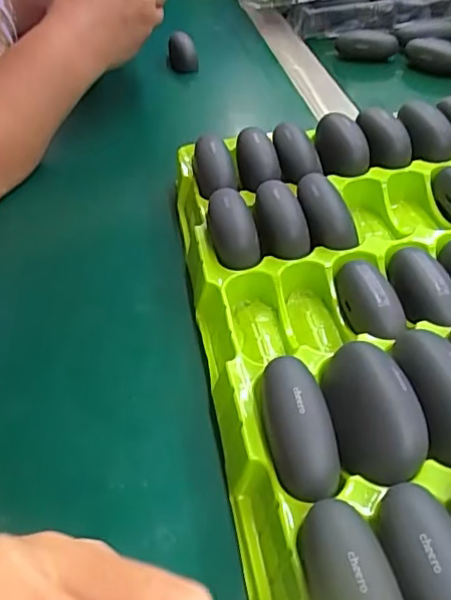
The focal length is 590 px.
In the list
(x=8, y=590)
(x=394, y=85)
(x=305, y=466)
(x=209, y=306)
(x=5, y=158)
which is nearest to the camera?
(x=8, y=590)

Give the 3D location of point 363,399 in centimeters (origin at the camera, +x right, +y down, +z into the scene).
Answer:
(6.0, 4.4, 25.5)

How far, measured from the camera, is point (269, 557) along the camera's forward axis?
0.765 feet

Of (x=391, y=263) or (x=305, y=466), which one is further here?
(x=391, y=263)

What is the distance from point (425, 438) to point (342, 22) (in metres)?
0.558

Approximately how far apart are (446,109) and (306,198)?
5.32 inches

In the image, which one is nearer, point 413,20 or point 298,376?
point 298,376

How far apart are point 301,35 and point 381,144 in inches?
11.85

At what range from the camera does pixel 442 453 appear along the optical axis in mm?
236

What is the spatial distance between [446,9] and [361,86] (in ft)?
0.431

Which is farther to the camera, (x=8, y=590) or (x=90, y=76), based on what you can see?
(x=90, y=76)

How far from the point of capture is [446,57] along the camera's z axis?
0.563 metres

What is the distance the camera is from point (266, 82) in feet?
2.393

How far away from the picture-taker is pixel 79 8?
495mm

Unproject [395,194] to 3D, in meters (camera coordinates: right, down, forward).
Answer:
(0.116, -0.072, 0.401)

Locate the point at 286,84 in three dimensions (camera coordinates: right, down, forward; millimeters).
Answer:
(71, -249, 679)

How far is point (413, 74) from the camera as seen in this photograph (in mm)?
593

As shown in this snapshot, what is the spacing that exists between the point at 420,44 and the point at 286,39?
18.0 centimetres

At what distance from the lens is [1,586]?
127mm

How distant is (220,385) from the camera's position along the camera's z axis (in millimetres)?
284

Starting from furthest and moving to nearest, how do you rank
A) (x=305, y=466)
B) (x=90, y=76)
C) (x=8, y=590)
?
(x=90, y=76) > (x=305, y=466) > (x=8, y=590)

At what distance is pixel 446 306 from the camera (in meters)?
0.295

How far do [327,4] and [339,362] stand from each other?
0.509 m
